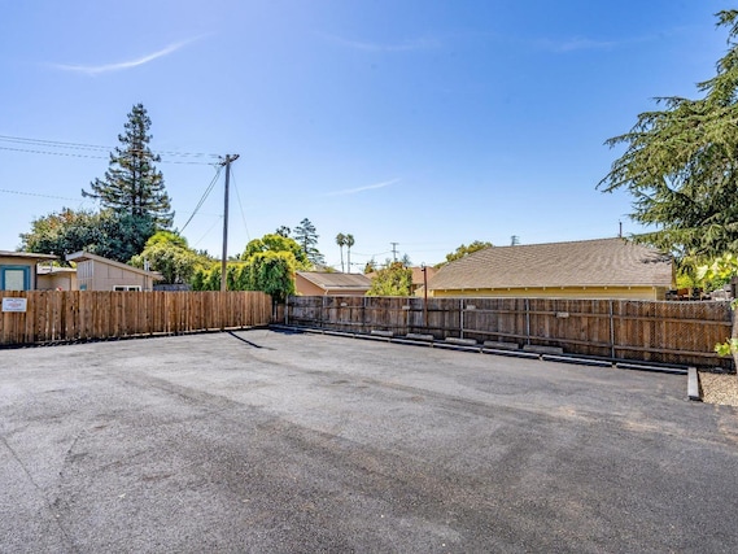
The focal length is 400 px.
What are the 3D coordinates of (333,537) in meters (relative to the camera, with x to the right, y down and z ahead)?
(-0.23, 1.73, 2.65)

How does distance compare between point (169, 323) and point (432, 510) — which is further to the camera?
point (169, 323)

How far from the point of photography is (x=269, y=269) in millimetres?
19133

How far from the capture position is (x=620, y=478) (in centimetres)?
358

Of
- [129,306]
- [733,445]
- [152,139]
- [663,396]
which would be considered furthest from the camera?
[152,139]

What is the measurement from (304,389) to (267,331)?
34.0ft

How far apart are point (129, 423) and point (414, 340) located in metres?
9.51

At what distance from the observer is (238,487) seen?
3.38m

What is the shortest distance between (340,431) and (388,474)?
1265 mm

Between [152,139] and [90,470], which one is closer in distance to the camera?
[90,470]

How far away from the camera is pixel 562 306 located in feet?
35.5

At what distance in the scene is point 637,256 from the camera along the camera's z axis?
18207 mm

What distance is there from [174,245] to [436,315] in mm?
27271

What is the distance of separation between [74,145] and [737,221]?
27.7 metres

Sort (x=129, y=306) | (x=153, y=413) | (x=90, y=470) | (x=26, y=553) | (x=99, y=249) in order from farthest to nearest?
(x=99, y=249), (x=129, y=306), (x=153, y=413), (x=90, y=470), (x=26, y=553)

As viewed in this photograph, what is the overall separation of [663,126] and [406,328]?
906cm

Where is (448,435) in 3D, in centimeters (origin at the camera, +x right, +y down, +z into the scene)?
(93, 186, 469)

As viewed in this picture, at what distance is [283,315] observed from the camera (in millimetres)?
18941

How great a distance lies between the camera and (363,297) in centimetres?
1542

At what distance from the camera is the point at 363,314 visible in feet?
50.9

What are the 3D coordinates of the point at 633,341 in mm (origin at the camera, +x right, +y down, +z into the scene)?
(6368, 1567, 9609)

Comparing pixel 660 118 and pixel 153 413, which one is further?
pixel 660 118

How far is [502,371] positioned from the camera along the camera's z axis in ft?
28.5
